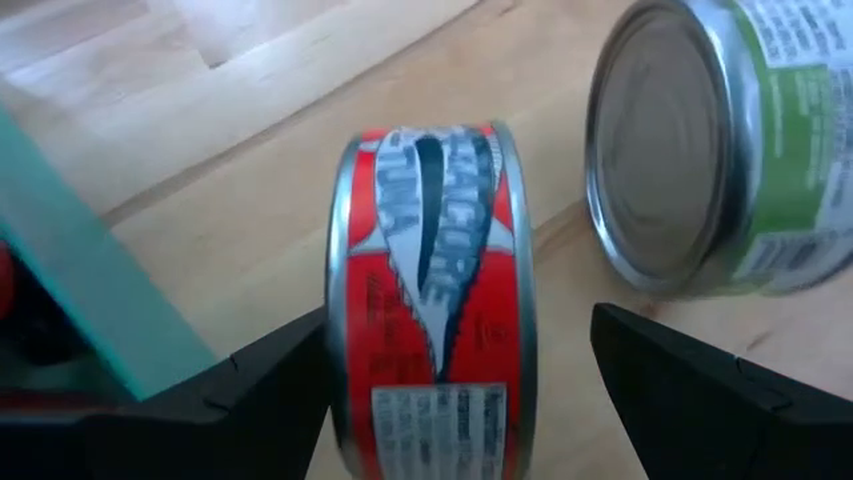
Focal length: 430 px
**Question:** Would a gripper entering from the right border of the photo reach the green-labelled can at pixel <721, 147> sooner than one entering from the left border?
**Answer:** Yes.

**Question:** Which direction, left or right, should a viewer glance to move from the flat red-labelled can at pixel <433, 288> over to the green-labelled can at pixel <721, 147> in this picture?
**Answer:** Right.

**Question:** With a dark bar growing down from the image's top, would the green-labelled can at pixel <721, 147> stay uncovered longer than the flat red-labelled can at pixel <433, 288>?
**Answer:** No.

